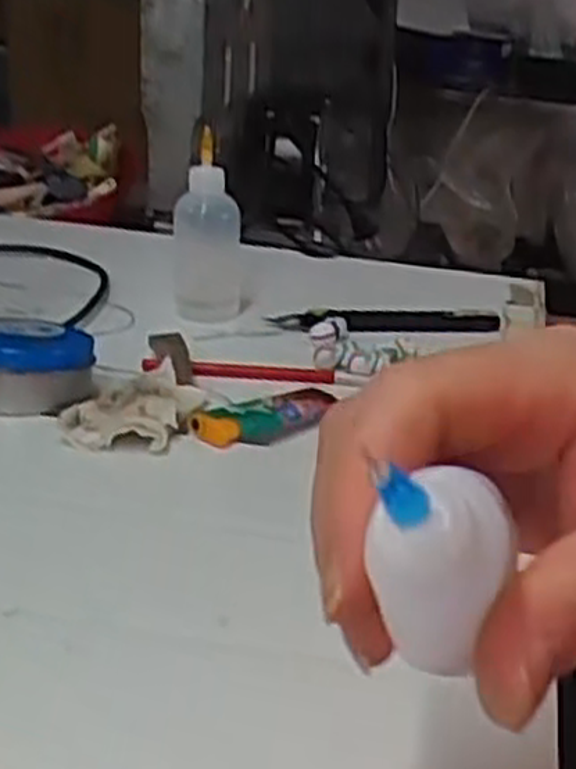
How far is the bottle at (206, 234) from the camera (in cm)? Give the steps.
Edge pixels: (207, 125), (206, 322)
Real size parallel to the image plane ≈ 11.5 cm
Apparent size = sqrt((207 - 206)^2 + (322 - 125)^2) = 197 px
Focal length ≈ 1050 px
Distance from the camera = focal length * real size / apparent size = 1050 * 11.5 / 197 = 61.3 cm
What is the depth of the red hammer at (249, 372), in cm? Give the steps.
Edge pixels: (148, 337), (333, 383)
Real size parallel to the image plane ≈ 10.1 cm
Apparent size = sqrt((333 - 148)^2 + (383 - 337)^2) = 191 px
Distance from the camera = focal length * real size / apparent size = 1050 * 10.1 / 191 = 55.5 cm
